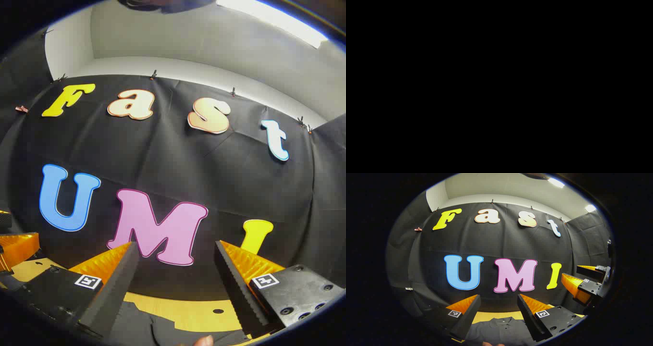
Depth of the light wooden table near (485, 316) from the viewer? 21.9in
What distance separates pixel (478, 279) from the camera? 22.1in
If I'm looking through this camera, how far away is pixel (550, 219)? 25.1in
